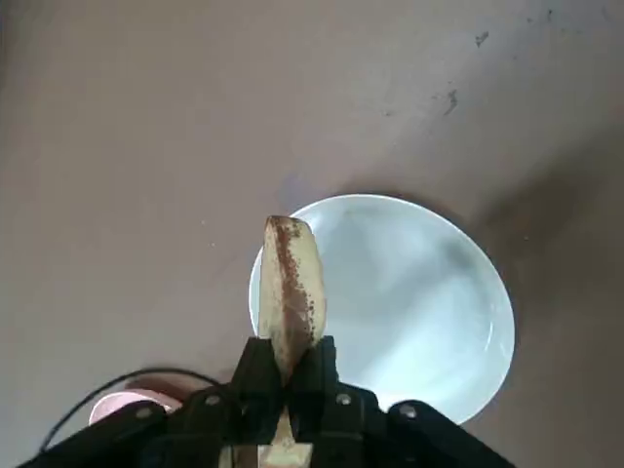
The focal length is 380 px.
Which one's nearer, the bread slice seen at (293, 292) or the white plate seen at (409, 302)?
The bread slice
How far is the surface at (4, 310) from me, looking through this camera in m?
About 0.472 m
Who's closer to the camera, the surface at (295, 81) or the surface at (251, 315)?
The surface at (295, 81)
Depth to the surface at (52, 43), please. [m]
About 0.318 m
